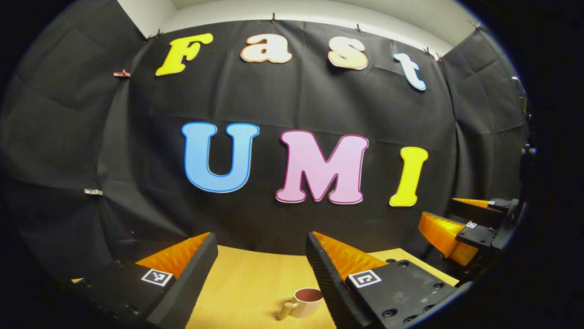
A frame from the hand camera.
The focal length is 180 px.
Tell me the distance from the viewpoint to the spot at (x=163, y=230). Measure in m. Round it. 0.64 m or so.
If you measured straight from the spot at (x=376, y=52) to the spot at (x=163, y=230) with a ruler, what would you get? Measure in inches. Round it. I get 60 in.
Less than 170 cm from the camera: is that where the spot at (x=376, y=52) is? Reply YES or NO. YES.
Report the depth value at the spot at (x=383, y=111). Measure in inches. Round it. The depth is 28 in.
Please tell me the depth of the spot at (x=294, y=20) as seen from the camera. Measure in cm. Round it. I'd say 82 cm.
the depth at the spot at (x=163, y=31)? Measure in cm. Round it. 76 cm from the camera.
